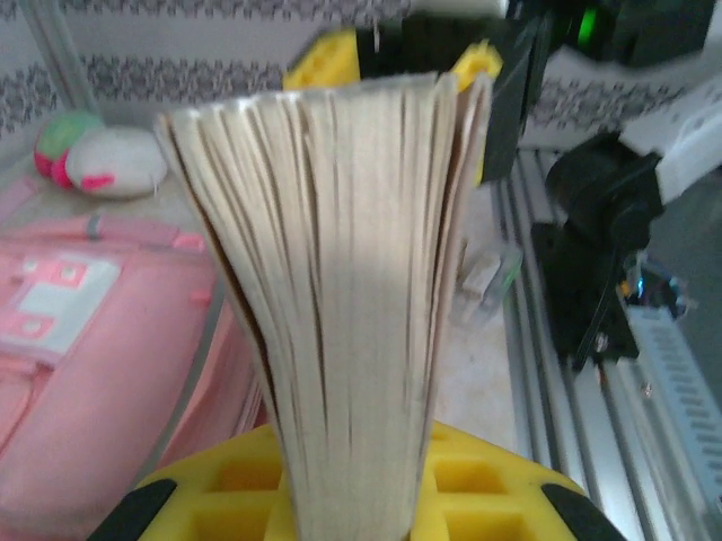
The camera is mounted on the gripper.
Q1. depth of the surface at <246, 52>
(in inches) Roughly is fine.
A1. 27 inches, roughly.

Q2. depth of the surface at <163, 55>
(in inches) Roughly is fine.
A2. 28 inches, roughly.

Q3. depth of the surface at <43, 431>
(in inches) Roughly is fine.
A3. 11 inches, roughly.

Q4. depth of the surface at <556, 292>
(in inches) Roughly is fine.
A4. 17 inches, roughly.

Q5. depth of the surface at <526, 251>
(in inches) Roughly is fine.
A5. 20 inches, roughly.

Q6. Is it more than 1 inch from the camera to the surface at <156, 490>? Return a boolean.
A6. True

